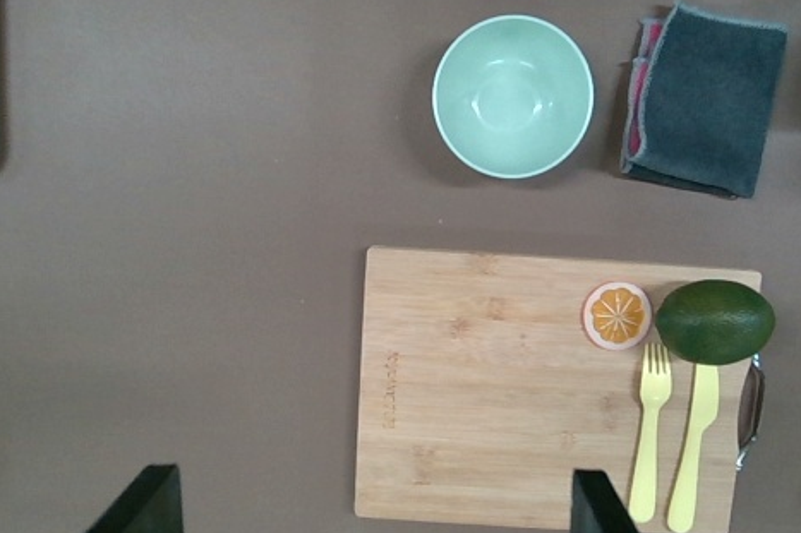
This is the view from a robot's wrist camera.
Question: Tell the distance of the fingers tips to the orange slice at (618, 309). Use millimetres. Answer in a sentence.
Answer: The distance from the fingertips to the orange slice at (618, 309) is 420 mm.

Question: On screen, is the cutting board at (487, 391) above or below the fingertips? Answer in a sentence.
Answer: The cutting board at (487, 391) appears above the fingertips in the shot.

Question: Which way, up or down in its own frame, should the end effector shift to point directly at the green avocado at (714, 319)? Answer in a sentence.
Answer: To aim directly at the green avocado at (714, 319), the end effector must shift, in its own frame, down.

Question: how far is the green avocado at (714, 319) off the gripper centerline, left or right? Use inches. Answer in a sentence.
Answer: Seen from the wrist camera, the green avocado at (714, 319) is offset from the fingertips by 9.0 in to the right.

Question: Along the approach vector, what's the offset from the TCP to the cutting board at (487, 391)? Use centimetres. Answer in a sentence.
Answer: Counting only the direction the gripper points, the cutting board at (487, 391) is ahead of the jaw tips by 38.8 cm.

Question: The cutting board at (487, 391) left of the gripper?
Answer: no

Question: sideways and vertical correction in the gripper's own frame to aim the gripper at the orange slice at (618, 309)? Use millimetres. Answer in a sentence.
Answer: The alignment correction needed for the orange slice at (618, 309) in gripper coordinates is 173 mm to the right and 38 mm down.

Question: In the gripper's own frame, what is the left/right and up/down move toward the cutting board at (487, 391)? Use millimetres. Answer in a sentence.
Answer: In the tool frame, pointing the fingers straight at the cutting board at (487, 391) calls for a shift of 67 mm to the right and 110 mm down.

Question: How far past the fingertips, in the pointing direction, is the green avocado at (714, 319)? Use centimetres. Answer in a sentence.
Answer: Counting only the direction the gripper points, the green avocado at (714, 319) is ahead of the jaw tips by 32.7 cm.

